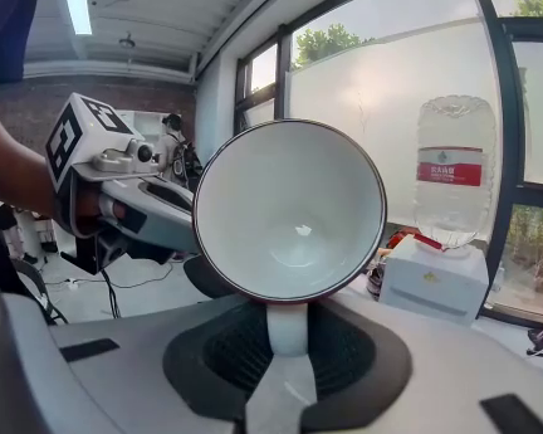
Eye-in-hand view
**How far does point (328, 29) sit from point (140, 273)?
a) 2964 mm b) 4166 mm**
a) 2964 mm

**what depth is point (376, 292) at
a) 7079 mm b) 1829 mm c) 930 mm d) 3598 mm**
c) 930 mm

**Looking at this photo, what's the depth of point (292, 276)?
a) 54 mm b) 33 mm c) 21 mm d) 87 mm**
d) 87 mm

**Relative to the camera, is point (328, 29) farther off than point (204, 32)?
a) Yes b) No**
b) No

**What's the distance from my viewpoint to point (389, 28)?
a) 519 mm b) 1045 mm c) 1483 mm d) 737 mm**
d) 737 mm

